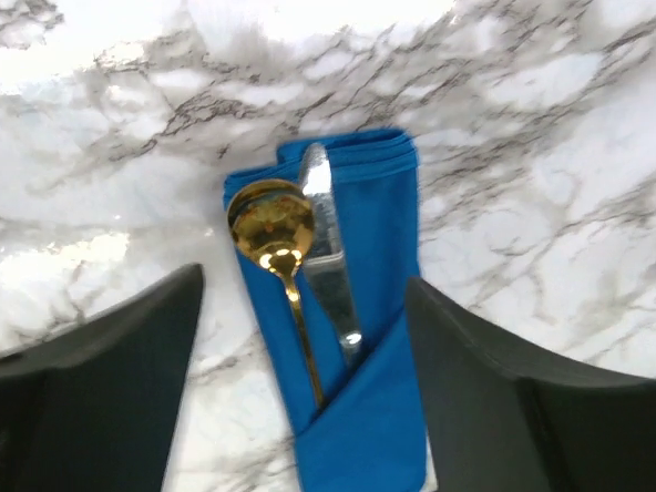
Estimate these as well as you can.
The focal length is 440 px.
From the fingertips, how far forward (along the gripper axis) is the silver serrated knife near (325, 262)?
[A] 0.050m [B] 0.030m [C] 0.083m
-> A
